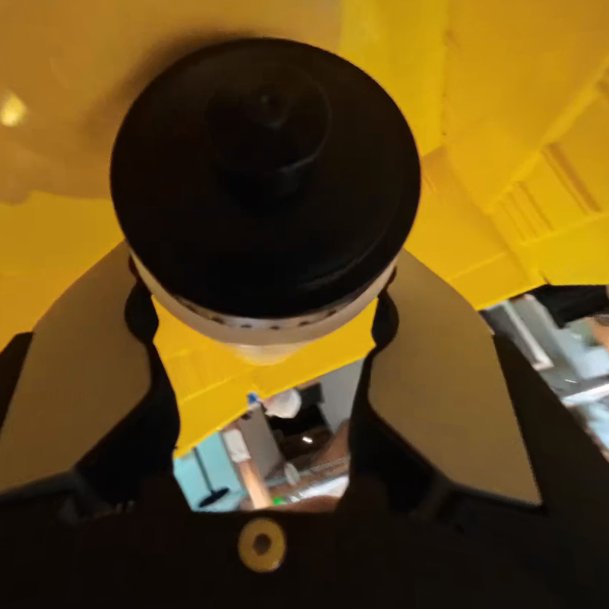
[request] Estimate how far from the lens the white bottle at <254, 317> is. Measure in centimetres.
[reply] The white bottle at <254, 317> lies at roughly 7.8cm from the camera.
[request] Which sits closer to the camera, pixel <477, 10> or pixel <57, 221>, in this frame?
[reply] Between pixel <477, 10> and pixel <57, 221>, the lens is nearest to pixel <477, 10>.
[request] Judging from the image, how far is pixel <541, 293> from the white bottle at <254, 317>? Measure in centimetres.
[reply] A string stretched from pixel <541, 293> to the white bottle at <254, 317> would measure 173.5cm.
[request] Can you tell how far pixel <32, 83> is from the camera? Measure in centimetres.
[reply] The estimated depth of pixel <32, 83> from the camera is 7.6cm.
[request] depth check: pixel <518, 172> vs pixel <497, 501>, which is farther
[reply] Out of pixel <518, 172> and pixel <497, 501>, the one further from the camera is pixel <518, 172>.
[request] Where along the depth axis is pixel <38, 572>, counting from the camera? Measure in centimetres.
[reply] The estimated depth of pixel <38, 572> from the camera is 4.6cm.
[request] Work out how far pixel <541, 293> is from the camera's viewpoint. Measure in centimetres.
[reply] Measured from the camera, pixel <541, 293> is 157.3cm away.
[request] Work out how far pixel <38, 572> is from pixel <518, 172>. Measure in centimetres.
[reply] From pixel <38, 572> to pixel <518, 172> it is 17.9cm.
